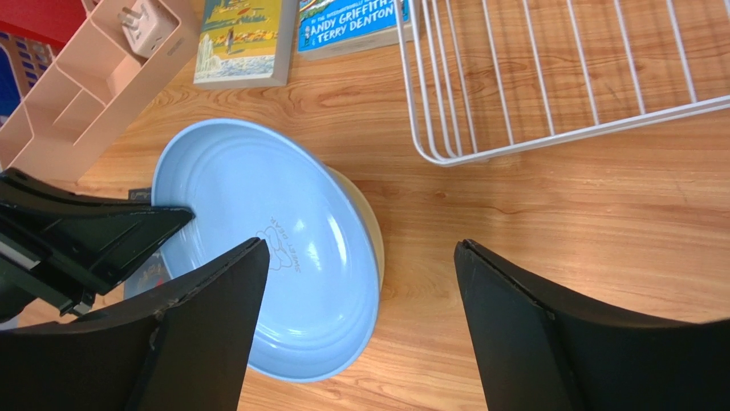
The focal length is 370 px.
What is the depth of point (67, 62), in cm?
47.5
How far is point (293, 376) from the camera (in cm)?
26.0
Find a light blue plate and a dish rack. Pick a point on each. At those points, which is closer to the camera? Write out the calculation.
Light blue plate: at (236, 173), depth ~ 26.3 cm
Dish rack: at (536, 73), depth ~ 31.5 cm
Compare the depths: 26.3 < 31.5
Answer: light blue plate
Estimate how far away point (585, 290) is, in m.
0.287
